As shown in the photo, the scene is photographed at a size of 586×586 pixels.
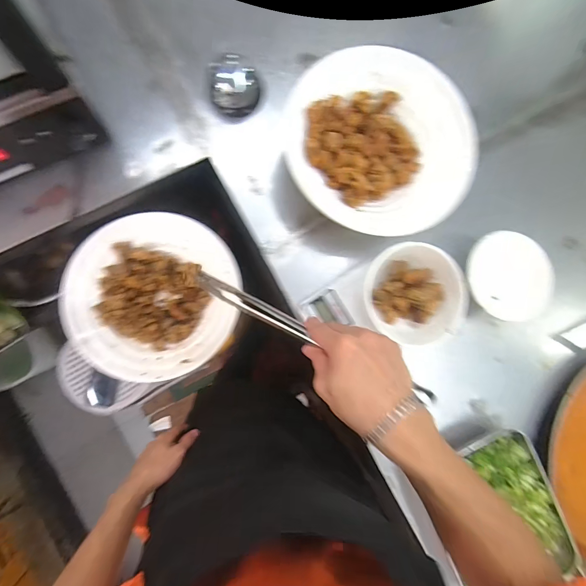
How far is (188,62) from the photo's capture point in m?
0.554

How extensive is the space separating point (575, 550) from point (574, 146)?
675 mm

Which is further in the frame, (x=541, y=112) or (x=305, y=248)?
(x=541, y=112)

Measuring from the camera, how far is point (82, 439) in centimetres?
134.2

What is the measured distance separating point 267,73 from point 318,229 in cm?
28.0

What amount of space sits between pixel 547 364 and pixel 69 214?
0.842 meters

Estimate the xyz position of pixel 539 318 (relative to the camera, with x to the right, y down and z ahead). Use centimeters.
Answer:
(43.4, 4.5, 57.2)

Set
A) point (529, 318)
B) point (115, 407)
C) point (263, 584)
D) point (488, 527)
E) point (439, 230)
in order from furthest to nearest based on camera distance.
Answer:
1. point (115, 407)
2. point (439, 230)
3. point (529, 318)
4. point (488, 527)
5. point (263, 584)

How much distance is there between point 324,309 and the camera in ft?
1.734

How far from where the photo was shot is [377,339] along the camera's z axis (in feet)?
0.991

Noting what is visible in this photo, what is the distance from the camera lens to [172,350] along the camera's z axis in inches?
23.12

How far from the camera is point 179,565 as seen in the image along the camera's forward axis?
267mm

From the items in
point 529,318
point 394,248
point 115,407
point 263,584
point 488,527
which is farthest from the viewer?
point 115,407

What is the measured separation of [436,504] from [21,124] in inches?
25.65

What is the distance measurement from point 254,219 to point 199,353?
0.253 metres

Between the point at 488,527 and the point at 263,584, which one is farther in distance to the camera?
the point at 488,527

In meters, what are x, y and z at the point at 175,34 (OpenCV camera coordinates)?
(-0.203, -0.445, 0.559)

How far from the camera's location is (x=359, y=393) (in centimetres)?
28.1

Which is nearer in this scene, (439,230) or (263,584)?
(263,584)

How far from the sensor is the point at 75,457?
134.8 cm

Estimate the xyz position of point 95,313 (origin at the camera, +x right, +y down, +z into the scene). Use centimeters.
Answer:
(-35.8, 3.8, 58.1)

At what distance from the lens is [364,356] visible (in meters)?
0.288

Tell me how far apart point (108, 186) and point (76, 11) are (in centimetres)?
29.5
